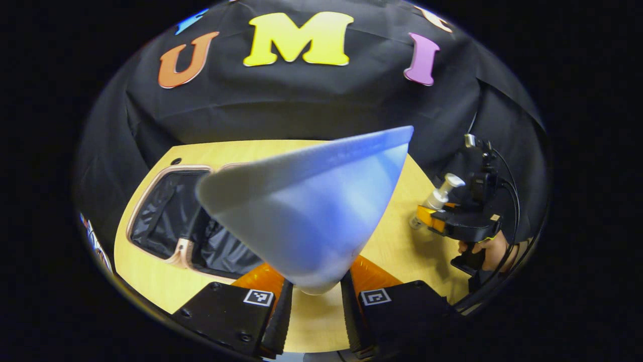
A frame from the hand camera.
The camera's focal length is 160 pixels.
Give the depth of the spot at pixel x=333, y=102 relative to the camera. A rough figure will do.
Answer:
Around 479mm.
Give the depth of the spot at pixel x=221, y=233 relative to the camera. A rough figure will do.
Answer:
Around 275mm.
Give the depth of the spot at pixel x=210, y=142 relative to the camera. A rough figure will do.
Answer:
Around 535mm.
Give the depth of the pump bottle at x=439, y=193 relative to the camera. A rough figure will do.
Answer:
Around 272mm.
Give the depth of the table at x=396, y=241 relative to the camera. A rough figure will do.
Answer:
Around 327mm.
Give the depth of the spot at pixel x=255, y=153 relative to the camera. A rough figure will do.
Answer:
Around 525mm.
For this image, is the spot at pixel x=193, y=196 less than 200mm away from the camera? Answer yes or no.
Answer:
No.
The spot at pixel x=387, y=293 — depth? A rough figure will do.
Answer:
Around 61mm.
